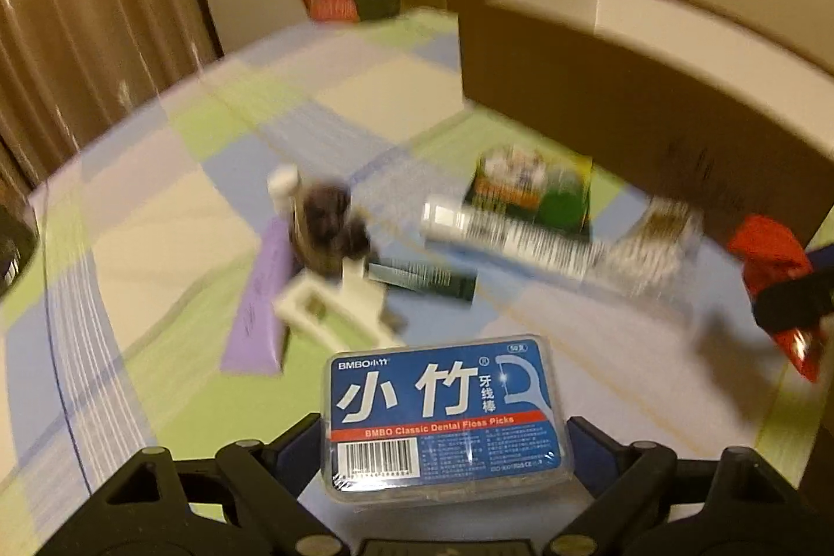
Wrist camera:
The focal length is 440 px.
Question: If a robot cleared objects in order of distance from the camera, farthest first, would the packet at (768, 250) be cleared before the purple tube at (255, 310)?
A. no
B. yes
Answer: A.

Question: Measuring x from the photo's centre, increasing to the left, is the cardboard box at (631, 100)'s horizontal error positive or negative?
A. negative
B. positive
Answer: A.

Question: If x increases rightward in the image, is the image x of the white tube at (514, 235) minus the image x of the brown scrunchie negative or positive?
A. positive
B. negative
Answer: A.

